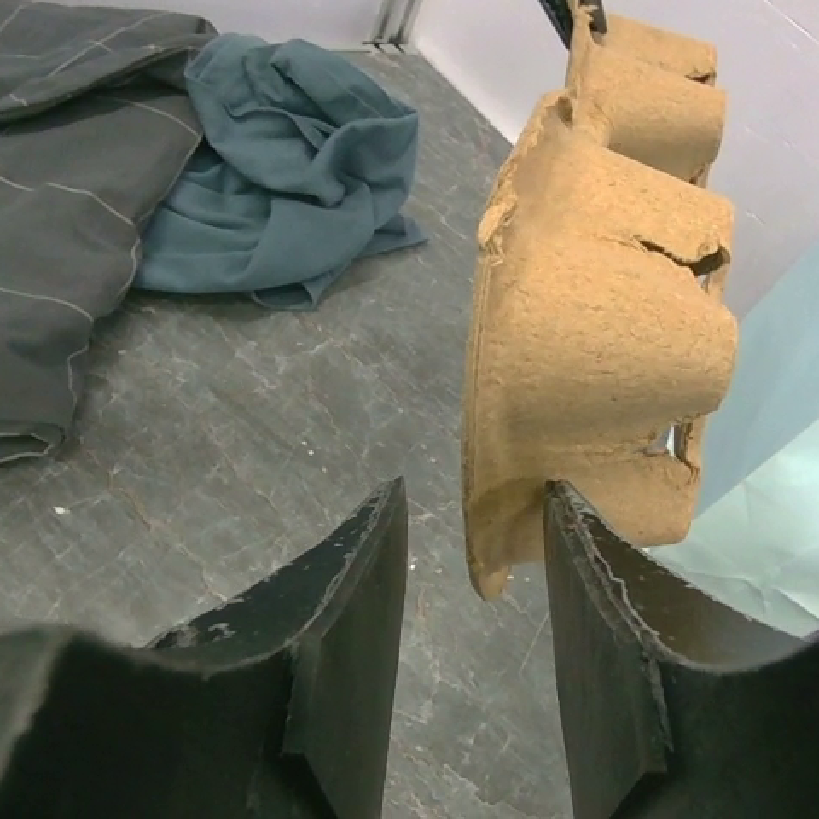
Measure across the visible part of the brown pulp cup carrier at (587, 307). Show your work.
Real span ≈ 4.8 cm
Endpoints: (474, 297), (732, 320)
Apparent span = √((732 - 474)² + (320 - 297)²) = 259 px
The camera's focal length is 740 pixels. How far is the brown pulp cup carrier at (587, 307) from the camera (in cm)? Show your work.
Distance from the camera = focal length · real span / apparent span = 740 · 4.8 / 259 = 13.7 cm
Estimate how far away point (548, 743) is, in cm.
38.2
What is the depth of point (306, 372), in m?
0.469
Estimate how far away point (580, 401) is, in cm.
13.2
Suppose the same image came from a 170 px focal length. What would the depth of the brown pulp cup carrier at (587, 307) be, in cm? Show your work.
Distance from the camera = focal length · real span / apparent span = 170 · 4.8 / 259 = 3.2 cm
